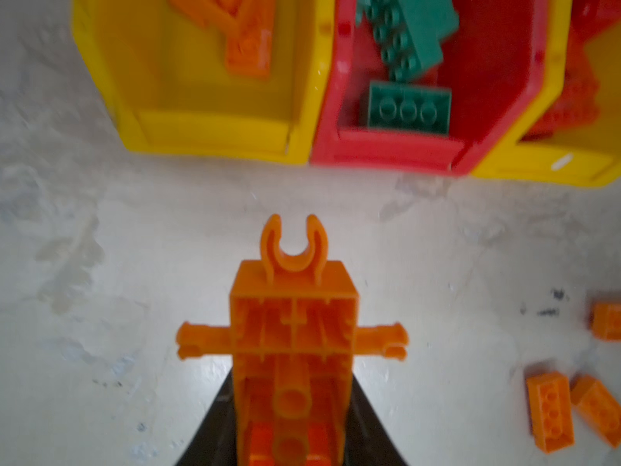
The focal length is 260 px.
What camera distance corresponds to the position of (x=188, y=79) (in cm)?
18.5

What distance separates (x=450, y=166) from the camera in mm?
198

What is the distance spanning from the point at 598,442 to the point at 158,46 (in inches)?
20.57

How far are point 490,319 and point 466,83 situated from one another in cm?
19.3

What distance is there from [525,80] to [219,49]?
0.197m

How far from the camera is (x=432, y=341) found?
248 mm

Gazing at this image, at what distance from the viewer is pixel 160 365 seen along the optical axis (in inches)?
7.95

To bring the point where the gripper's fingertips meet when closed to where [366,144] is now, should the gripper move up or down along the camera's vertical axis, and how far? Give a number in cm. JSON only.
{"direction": "up", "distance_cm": 10.3}

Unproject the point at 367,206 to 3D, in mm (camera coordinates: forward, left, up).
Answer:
(225, -47, 22)

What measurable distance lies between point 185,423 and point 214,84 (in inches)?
9.96

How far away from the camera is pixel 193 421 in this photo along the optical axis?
211 mm

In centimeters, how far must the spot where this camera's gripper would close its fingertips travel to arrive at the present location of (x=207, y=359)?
14.5

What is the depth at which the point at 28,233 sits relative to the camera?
0.574ft

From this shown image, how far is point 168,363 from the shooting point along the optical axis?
0.203 m

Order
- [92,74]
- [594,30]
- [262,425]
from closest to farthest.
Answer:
[262,425] < [92,74] < [594,30]

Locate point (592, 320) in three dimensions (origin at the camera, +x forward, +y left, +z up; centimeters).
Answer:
(28.1, -27.0, -7.8)

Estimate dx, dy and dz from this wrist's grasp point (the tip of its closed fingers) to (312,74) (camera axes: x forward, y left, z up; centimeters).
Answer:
(3.8, -1.0, 12.5)

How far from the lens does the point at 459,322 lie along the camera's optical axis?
0.252 m

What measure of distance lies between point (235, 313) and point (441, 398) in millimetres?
266

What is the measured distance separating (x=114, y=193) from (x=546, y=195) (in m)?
0.371

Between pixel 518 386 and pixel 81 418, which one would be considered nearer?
pixel 81 418

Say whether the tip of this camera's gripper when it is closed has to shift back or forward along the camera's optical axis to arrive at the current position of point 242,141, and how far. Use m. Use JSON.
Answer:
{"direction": "forward", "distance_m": 0.069}

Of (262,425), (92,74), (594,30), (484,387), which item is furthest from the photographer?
(484,387)

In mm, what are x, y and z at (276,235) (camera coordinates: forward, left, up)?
(68, 9, 0)

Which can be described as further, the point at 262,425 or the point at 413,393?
the point at 413,393

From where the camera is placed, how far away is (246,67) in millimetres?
184
